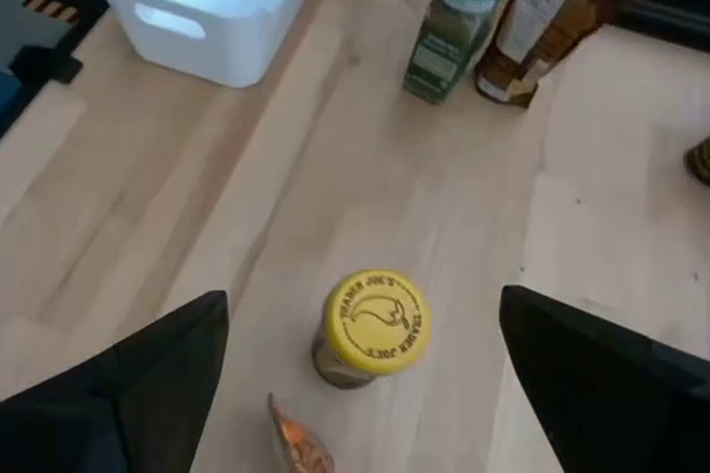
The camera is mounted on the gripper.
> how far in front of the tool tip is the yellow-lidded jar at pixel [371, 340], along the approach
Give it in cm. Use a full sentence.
The remaining forward travel before the fingers are even with the yellow-lidded jar at pixel [371, 340] is 7 cm.
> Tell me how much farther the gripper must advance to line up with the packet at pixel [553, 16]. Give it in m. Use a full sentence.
To be level with the packet at pixel [553, 16], the gripper must still advance 0.26 m.
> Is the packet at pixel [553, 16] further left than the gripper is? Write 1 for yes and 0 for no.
0
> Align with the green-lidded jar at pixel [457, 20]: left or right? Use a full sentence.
To center on the green-lidded jar at pixel [457, 20], the arm must translate right.
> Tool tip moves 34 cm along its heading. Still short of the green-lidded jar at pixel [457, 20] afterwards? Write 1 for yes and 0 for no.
0
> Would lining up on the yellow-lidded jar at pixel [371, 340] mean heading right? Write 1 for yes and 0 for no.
1
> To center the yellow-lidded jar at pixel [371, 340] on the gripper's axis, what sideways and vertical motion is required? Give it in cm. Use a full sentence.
To line the gripper up with the yellow-lidded jar at pixel [371, 340] in its own frame, it should move 1 cm right and 6 cm down.
